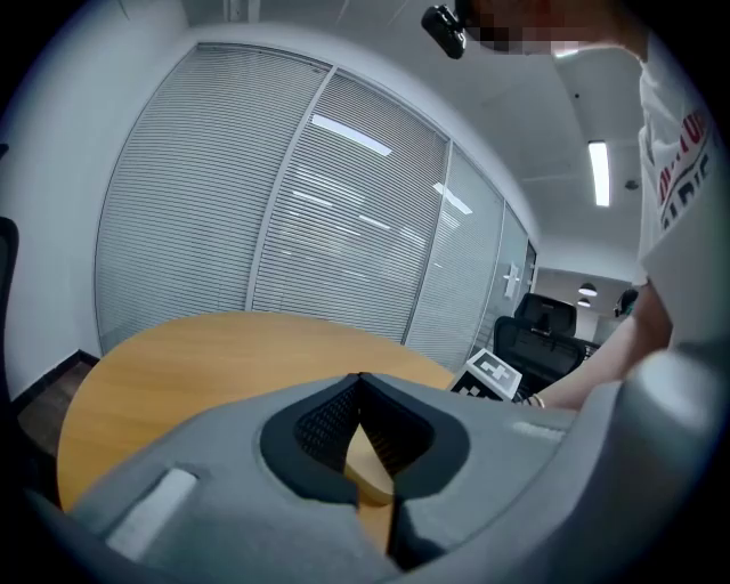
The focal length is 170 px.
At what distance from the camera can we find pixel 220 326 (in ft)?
1.568

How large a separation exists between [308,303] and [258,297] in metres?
0.271

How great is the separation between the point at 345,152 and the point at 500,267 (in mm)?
2074

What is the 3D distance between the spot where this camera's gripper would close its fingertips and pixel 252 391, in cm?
32.6

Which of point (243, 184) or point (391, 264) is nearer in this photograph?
point (243, 184)

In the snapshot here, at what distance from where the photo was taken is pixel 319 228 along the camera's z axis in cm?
88.1

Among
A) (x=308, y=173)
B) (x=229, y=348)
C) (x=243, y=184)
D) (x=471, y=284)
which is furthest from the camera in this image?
(x=471, y=284)

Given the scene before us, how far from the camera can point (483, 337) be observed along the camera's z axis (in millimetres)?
1885

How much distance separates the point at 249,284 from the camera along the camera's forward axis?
77.2 cm

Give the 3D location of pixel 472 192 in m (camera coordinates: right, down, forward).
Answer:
(1.029, -0.939, 1.355)

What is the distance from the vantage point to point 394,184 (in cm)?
101.1

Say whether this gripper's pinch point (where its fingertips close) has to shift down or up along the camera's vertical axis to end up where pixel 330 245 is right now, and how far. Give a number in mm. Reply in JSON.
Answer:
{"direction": "up", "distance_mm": 300}

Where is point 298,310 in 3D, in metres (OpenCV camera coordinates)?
(-0.370, 0.114, 0.916)

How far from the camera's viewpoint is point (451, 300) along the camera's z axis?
1449 mm

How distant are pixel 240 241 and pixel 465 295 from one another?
5.981ft

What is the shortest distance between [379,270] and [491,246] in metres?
1.439

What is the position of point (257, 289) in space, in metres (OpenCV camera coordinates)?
(-0.553, -0.006, 0.801)

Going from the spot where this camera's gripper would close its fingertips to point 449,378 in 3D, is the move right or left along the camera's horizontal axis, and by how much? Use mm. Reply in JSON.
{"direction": "right", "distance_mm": 298}

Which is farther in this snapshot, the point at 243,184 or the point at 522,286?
the point at 522,286

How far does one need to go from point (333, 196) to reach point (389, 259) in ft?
1.685

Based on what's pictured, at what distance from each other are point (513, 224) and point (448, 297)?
1.654 m

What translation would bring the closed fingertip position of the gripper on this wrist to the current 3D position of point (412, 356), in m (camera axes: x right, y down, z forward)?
(0.191, 0.225, 0.572)

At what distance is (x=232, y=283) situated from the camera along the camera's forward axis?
2.427 ft

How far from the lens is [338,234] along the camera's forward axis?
93.1cm

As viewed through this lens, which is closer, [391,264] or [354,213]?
[354,213]

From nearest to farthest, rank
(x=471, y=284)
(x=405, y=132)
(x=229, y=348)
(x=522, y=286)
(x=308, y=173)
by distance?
(x=229, y=348) → (x=308, y=173) → (x=405, y=132) → (x=471, y=284) → (x=522, y=286)

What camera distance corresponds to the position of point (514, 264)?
1.990 metres
